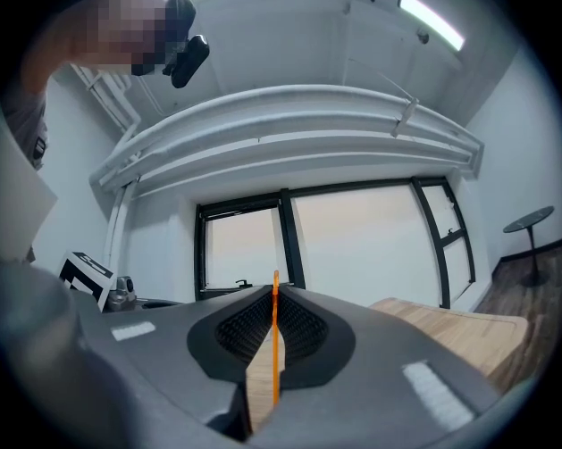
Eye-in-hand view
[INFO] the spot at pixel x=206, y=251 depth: 117.3 cm
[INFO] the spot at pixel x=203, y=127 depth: 75.2 cm
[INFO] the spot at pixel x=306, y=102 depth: 65.8 cm
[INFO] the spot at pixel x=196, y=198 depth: 115.7 cm
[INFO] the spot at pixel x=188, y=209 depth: 111.1 cm
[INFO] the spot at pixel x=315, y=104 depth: 72.5 cm
